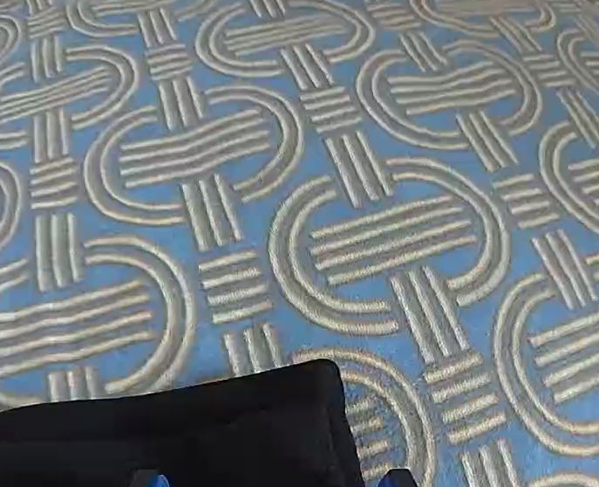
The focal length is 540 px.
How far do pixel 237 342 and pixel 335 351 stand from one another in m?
0.030

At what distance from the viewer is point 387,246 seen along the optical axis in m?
0.180

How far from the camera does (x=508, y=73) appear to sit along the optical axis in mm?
232

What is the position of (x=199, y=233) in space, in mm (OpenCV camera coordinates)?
(-34, -4, 181)

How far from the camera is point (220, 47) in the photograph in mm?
236

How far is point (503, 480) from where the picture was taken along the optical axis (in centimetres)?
13.9

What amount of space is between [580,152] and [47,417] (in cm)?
22.6

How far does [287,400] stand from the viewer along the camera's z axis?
0.144m

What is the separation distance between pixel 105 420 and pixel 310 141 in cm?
12.5

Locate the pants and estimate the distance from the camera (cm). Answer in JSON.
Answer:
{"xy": [116, 464], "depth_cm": 13.1}

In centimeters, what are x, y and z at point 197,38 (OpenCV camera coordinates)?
(-4.6, -9.8, 24.0)

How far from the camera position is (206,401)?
0.144 meters

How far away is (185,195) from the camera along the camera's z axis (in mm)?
189

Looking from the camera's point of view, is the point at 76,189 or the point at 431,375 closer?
the point at 431,375

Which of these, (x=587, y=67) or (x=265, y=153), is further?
(x=587, y=67)

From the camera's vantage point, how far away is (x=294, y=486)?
0.422ft

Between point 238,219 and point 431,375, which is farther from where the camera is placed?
point 238,219

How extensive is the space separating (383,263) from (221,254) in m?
0.053
